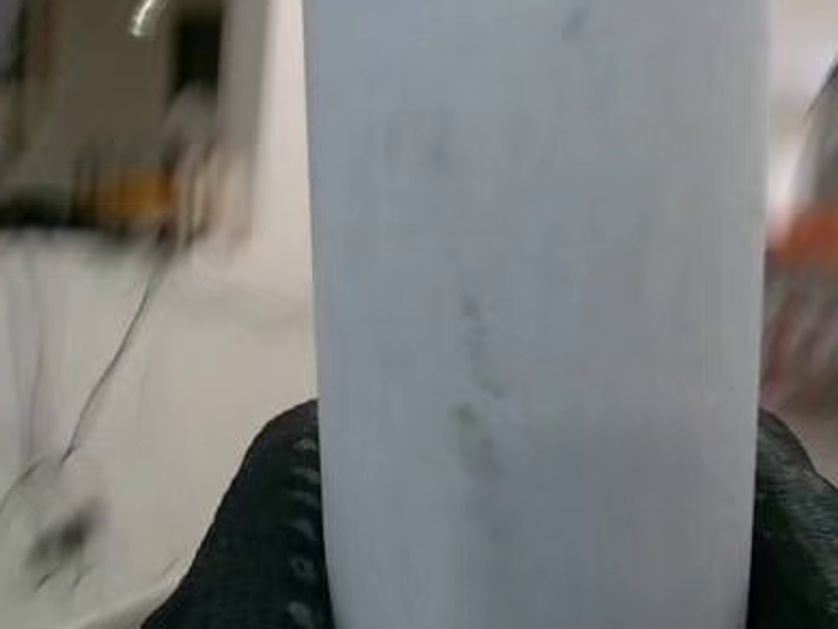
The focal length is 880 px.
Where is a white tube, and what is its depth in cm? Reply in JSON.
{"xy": [537, 42], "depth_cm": 5.6}
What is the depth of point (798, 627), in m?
0.063
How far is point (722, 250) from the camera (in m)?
0.061
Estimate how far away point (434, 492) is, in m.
0.060
